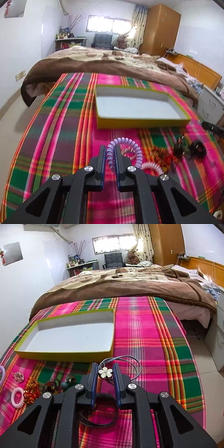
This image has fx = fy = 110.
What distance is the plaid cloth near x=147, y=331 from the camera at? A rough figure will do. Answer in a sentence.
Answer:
The depth of the plaid cloth near x=147, y=331 is 25 cm.
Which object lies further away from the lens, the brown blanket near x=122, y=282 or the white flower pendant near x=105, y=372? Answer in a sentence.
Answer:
From the camera's viewpoint, the farther of the brown blanket near x=122, y=282 and the white flower pendant near x=105, y=372 is the brown blanket.
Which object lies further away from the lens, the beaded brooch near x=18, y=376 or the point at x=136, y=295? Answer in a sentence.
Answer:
For the beaded brooch near x=18, y=376 versus the point at x=136, y=295, the deeper object is the point at x=136, y=295.
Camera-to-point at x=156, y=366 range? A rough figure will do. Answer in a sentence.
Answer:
From the lens, the point at x=156, y=366 is about 17 cm away.
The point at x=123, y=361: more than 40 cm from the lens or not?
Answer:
No
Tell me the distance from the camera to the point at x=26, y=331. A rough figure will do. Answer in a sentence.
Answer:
Seen from the camera, the point at x=26, y=331 lies at a depth of 34 cm.
